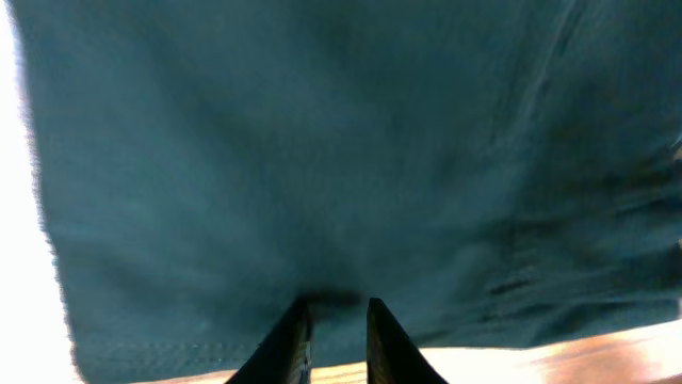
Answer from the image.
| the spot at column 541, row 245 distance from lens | 0.170 metres |
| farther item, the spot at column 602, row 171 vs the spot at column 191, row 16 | the spot at column 602, row 171 |
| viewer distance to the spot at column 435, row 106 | 0.131 metres |
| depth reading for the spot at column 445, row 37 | 0.119 metres |
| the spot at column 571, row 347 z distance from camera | 0.242 metres |
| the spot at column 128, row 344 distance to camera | 0.146 metres |
